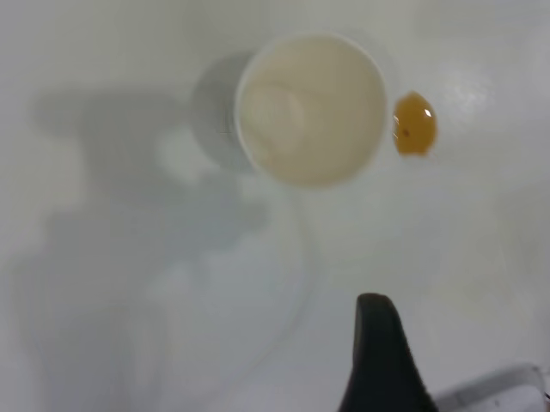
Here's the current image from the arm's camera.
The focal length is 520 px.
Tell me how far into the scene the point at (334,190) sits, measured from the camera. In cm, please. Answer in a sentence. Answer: The distance from the camera to the point at (334,190) is 42.5 cm.
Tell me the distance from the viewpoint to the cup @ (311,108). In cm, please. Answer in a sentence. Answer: The camera depth at the cup @ (311,108) is 36.3 cm.
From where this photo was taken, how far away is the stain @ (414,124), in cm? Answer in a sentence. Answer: The stain @ (414,124) sits 43.3 cm from the camera.
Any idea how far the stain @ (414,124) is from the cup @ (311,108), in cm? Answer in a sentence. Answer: Measured in 3D, the distance from the stain @ (414,124) to the cup @ (311,108) is 11.4 cm.
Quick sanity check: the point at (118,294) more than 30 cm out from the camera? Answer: yep
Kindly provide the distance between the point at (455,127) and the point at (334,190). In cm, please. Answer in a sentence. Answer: The real-world distance between the point at (455,127) and the point at (334,190) is approximately 11.7 cm.
